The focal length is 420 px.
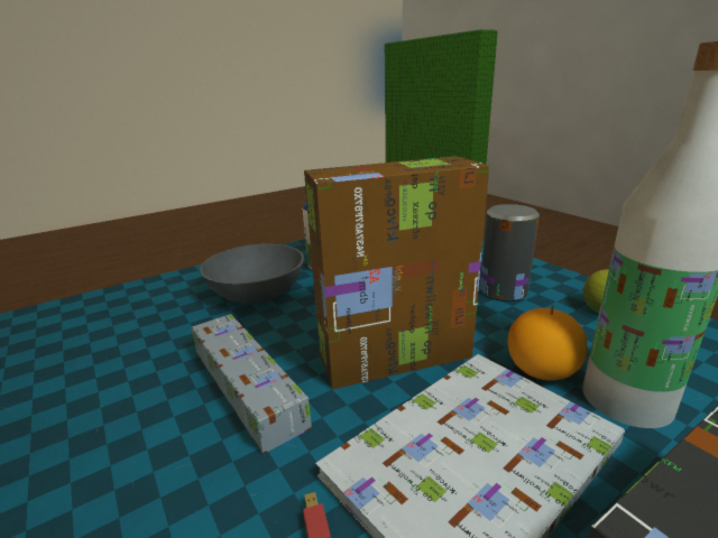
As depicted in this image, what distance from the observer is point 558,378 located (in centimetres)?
41.1

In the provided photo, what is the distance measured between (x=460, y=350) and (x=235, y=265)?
0.378 meters

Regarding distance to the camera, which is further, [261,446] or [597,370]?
[597,370]

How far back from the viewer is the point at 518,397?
0.390 metres

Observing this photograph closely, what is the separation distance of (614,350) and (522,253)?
209 mm

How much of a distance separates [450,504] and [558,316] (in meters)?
0.213

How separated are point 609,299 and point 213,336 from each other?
388 millimetres

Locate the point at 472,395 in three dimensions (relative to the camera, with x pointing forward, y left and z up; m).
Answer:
(0.395, -0.106, -0.118)

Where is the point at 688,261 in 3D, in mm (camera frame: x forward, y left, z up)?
(307, -239, 5)

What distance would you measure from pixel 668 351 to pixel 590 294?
0.661ft

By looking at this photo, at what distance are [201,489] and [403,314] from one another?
0.747 feet

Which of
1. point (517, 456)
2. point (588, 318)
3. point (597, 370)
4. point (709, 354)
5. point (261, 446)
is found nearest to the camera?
point (517, 456)

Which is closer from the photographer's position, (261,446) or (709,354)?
(261,446)

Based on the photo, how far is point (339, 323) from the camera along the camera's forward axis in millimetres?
401

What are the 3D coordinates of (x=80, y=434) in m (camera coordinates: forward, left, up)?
(0.386, 0.254, -0.151)

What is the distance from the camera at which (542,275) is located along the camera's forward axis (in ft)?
2.157

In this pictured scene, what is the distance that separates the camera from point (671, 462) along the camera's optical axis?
236 mm

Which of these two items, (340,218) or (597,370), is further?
(597,370)

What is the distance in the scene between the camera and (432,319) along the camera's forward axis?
1.421ft

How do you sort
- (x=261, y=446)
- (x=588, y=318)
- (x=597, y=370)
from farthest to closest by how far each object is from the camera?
(x=588, y=318)
(x=597, y=370)
(x=261, y=446)

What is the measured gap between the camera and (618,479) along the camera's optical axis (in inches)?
12.77

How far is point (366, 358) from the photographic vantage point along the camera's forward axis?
42.7cm

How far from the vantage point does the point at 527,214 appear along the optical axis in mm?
541
